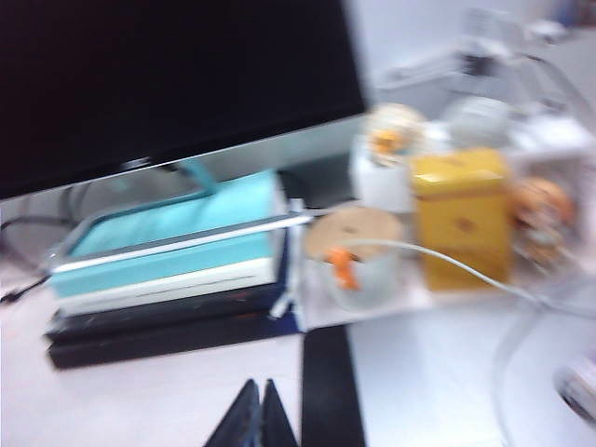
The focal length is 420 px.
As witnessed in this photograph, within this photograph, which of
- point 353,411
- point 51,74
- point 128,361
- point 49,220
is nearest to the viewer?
point 353,411

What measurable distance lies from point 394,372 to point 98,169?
37.6cm

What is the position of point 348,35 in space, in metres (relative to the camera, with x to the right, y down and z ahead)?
(0.044, -0.181, 0.413)

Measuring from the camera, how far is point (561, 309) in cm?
36.3

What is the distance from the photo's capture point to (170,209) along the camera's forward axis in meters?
0.56

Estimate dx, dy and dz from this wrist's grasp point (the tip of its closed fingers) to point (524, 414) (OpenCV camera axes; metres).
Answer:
(0.163, 0.097, 0.200)

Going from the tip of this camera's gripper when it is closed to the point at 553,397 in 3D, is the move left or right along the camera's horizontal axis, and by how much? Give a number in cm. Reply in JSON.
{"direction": "right", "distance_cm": 18.7}

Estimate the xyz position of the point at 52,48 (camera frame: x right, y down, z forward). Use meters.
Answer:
(-0.243, -0.168, 0.411)

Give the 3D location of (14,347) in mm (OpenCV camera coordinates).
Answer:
(-369, 161, 541)

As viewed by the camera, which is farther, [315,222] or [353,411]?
[315,222]

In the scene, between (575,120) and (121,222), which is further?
(121,222)

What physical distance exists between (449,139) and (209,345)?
343mm

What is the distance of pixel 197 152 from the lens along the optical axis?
46.5 cm

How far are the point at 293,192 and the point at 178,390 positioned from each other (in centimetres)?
34.3

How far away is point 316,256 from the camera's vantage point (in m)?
0.43

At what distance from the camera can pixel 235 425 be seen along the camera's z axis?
81 millimetres

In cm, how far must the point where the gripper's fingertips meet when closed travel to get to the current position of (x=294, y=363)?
33.6

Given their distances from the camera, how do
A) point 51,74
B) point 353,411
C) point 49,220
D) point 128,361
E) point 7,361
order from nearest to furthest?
point 353,411 < point 51,74 < point 128,361 < point 7,361 < point 49,220

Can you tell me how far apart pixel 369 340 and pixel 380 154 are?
197mm

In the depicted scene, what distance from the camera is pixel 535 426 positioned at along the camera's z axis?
0.29 meters

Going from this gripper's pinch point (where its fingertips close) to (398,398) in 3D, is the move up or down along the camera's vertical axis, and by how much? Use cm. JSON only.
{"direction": "down", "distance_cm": 10.0}

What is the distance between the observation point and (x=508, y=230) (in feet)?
1.31

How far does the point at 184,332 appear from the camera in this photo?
457 mm

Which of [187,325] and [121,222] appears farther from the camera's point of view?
[121,222]

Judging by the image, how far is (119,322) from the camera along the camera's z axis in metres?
0.46

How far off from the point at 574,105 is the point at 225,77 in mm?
478

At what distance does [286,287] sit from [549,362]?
24.3 cm
